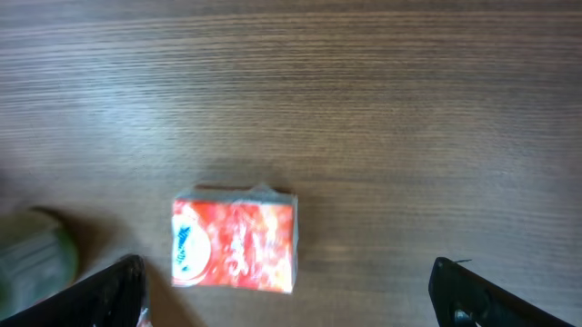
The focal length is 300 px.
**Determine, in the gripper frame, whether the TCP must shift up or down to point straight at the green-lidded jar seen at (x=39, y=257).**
Down

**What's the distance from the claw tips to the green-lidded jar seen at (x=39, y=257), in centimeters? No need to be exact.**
Approx. 17 cm

